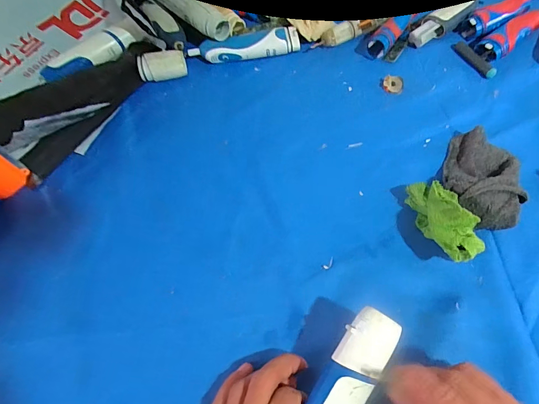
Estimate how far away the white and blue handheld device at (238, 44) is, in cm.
47.3
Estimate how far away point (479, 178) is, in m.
0.363
